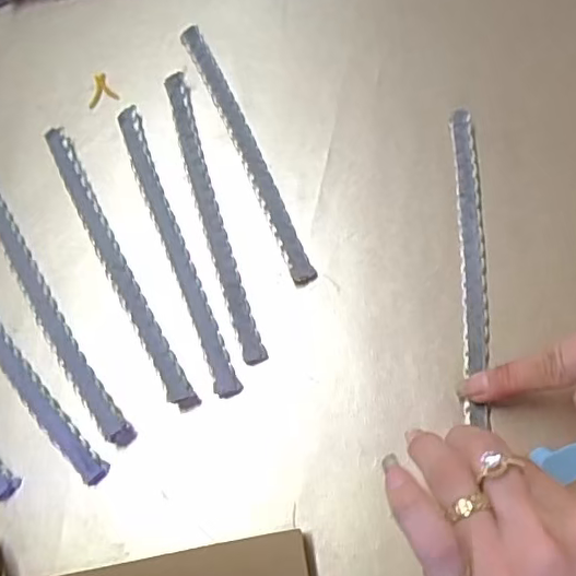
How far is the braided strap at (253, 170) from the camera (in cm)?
36.0
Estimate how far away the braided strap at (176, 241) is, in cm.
34.1
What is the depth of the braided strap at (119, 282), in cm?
33.7
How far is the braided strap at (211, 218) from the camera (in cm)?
34.6
